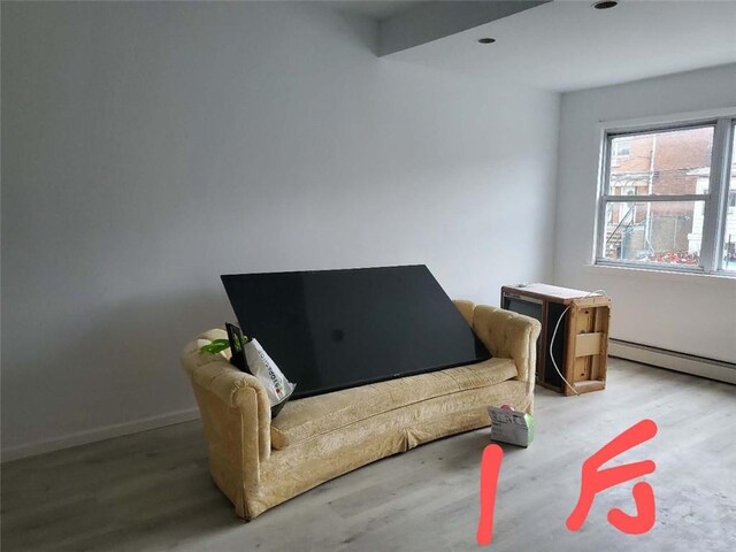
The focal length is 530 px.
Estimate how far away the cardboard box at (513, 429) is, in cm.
280.9
